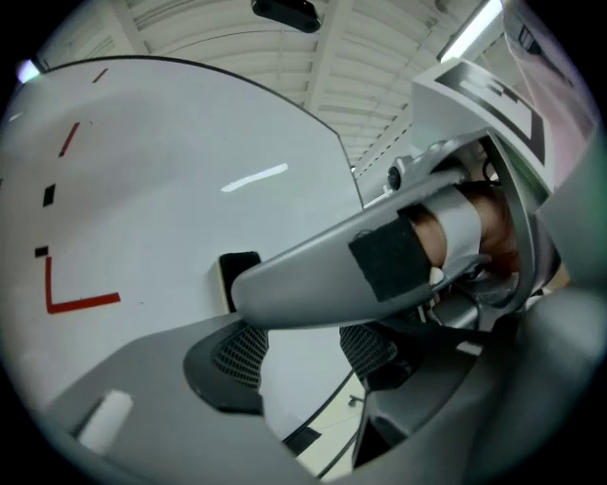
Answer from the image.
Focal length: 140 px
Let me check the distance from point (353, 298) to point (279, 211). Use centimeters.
~20.7 centimeters

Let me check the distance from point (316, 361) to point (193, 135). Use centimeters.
~44.7 centimeters

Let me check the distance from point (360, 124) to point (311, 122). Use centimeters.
~210.9 centimeters

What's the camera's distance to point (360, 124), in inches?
~69.4 inches

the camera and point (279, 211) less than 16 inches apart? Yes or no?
Yes

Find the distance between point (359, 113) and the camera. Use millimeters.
~1533 millimeters

